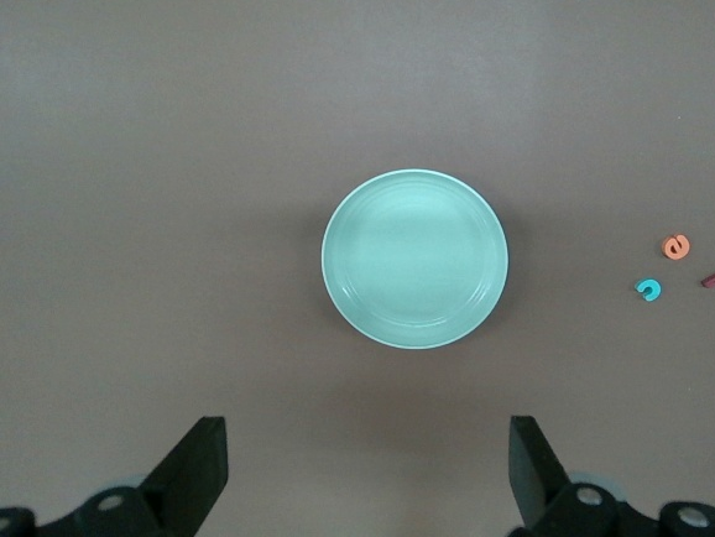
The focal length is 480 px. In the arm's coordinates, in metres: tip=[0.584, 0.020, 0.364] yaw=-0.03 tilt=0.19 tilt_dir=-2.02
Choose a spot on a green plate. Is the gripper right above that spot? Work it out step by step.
Green plate: pixel (413, 246)
Where the gripper would land: (415, 216)
Offset right in the image ≈ -0.002 m
Offset up in the image ≈ -0.034 m
Image right, in the arm's axes = (cos(yaw), sin(yaw)) = (cos(-0.03), sin(-0.03)) = (1.000, -0.030)
Image up, in the arm's axes = (-sin(yaw), cos(yaw)) = (0.030, 1.000)
Move = offset right × image right + offset up × image up = -0.002 × (1.000, -0.030) + (-0.034) × (0.030, 1.000) = (-0.003, -0.034) m
New position = tip + move = (0.584, 0.020) + (-0.003, -0.034) = (0.581, -0.014) m
Length of the move = √((-0.003)² + (-0.034)²) = 0.034 m
Lined up (within 0.02 m)? 0.034 ≥ 0.02, so no
